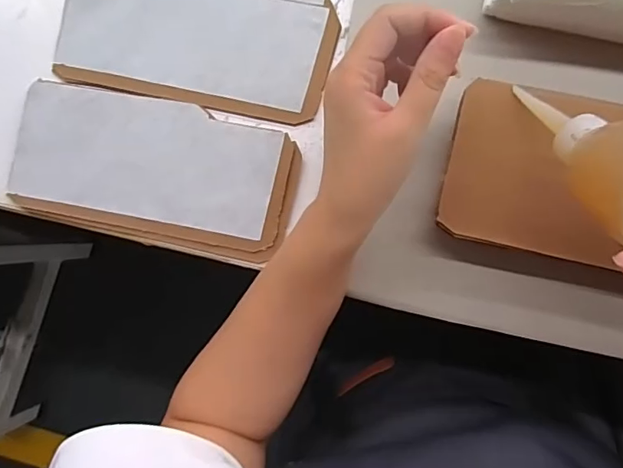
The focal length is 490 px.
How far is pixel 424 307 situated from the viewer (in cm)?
34.9

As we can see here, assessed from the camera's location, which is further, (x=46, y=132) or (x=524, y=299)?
(x=46, y=132)

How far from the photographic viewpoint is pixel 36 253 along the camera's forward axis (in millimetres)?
1035

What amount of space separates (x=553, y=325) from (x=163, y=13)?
0.374 metres

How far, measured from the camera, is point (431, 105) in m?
0.256

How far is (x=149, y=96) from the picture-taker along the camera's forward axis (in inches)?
15.20

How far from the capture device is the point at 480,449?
31.6cm

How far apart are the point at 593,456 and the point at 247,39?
38.6 centimetres

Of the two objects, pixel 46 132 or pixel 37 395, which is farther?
pixel 37 395

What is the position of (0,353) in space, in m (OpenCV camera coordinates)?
(-0.635, 0.240, 1.033)

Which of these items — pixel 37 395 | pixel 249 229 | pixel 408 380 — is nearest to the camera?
pixel 249 229

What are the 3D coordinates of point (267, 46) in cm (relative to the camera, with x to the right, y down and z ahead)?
(-3.4, -14.9, 37.8)

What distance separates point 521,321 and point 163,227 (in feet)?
0.886

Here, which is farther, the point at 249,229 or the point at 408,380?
the point at 408,380

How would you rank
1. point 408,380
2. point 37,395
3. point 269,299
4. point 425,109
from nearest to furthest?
point 425,109 < point 269,299 < point 408,380 < point 37,395

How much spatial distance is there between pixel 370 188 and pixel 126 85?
23.5cm

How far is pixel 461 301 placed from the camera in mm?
346

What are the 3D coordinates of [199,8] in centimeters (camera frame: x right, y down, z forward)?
(-8.9, -18.1, 38.2)

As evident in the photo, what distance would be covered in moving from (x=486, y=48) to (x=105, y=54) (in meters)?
0.304

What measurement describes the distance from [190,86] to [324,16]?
11.9 centimetres

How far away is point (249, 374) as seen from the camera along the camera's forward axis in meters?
0.349

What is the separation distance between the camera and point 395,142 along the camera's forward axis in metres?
0.264

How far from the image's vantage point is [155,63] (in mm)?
387
